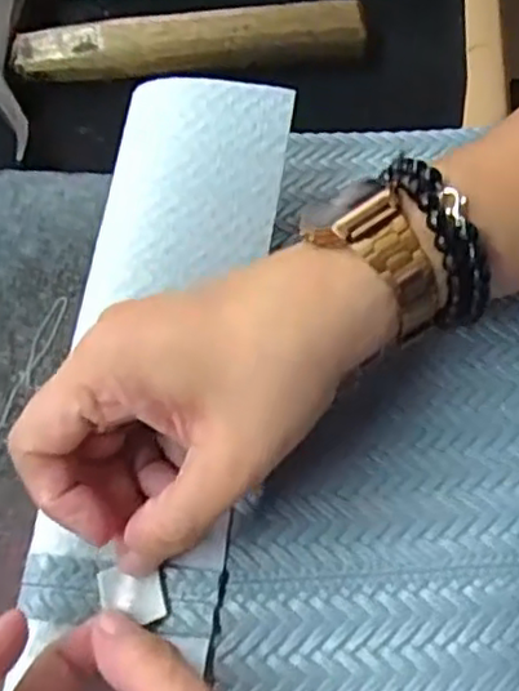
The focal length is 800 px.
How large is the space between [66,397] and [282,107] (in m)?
0.15

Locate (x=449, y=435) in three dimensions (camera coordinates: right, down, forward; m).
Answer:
(0.072, 0.033, 0.305)

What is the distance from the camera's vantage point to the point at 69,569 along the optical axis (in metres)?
0.28

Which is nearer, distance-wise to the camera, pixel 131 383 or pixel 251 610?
pixel 131 383

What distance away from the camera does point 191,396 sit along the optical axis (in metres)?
0.25

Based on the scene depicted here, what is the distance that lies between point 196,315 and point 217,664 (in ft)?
0.38

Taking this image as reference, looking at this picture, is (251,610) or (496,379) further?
(496,379)

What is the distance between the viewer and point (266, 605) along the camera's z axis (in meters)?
0.28

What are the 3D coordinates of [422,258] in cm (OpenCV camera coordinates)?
(5.4, -2.9, 25.9)

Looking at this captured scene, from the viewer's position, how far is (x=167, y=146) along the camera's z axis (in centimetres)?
31.5

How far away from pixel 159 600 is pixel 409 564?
0.09 meters

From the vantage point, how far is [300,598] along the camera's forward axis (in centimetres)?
28.4

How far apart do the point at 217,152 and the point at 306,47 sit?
11.7 centimetres

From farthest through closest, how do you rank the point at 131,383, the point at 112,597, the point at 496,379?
the point at 496,379 > the point at 112,597 > the point at 131,383

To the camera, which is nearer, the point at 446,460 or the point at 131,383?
the point at 131,383

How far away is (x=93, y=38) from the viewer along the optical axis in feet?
1.29

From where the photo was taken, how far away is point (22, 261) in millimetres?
348

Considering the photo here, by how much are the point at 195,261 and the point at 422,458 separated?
4.51 inches

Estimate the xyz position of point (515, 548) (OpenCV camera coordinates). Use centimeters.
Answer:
(8.7, 6.8, 27.8)

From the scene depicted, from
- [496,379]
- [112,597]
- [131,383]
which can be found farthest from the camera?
[496,379]

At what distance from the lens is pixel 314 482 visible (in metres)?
0.30

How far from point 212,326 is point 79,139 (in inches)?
7.35

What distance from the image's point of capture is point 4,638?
24.4 centimetres
